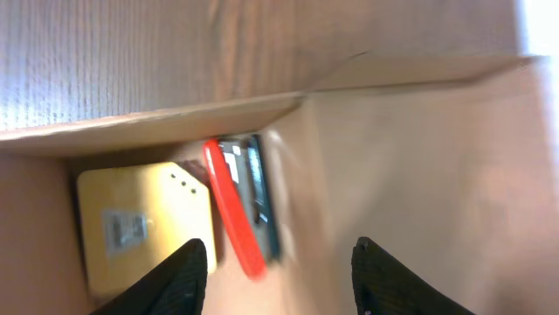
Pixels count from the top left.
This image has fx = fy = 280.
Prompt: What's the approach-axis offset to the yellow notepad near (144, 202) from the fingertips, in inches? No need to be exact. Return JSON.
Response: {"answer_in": 3}

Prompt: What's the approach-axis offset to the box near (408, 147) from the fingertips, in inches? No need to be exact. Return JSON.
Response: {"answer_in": 7}

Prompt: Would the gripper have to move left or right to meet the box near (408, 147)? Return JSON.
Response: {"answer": "right"}

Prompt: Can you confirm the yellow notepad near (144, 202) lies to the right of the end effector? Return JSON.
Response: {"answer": false}

